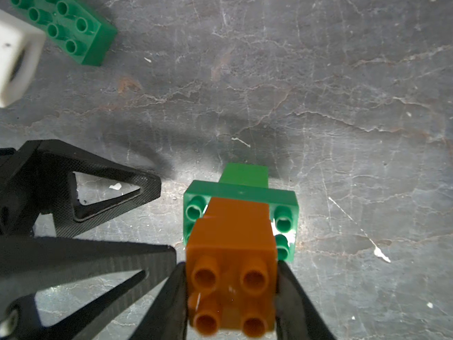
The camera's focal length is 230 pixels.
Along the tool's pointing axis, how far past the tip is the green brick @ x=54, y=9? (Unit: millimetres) Roughly 118 mm
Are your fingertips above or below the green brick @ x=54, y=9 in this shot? Below
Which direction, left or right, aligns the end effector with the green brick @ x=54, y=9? Left
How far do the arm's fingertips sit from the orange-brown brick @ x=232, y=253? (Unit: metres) Roughly 0.018 m
